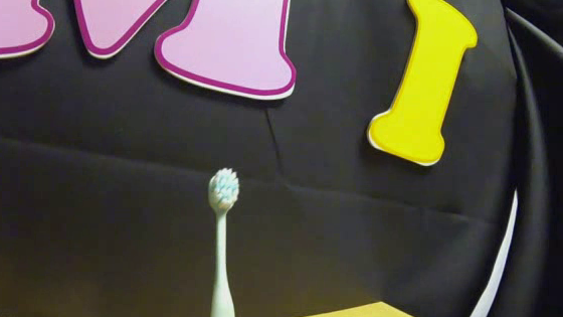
- I need to know which is nearer the camera, the point at x=140, y=8 or the point at x=322, y=239. Reply in plain English.
- The point at x=140, y=8 is the nearer one.
- what is distance of the point at x=156, y=212 to the camera
Use metres. Reply in plain English.
- Its depth is about 0.305 m.
- What's the 3D distance the point at x=119, y=65 to the point at x=307, y=291? Use metres. Reply in plain English.
- roughly 0.397 m
- Tell me how far it is between the point at x=322, y=239 and the point at x=156, y=212. Use metres. Reply in plain English.
- Approximately 0.219 m.
- Say the depth of the point at x=119, y=65. Use metres. Reply in plain English.
- Roughly 0.261 m from the viewpoint.
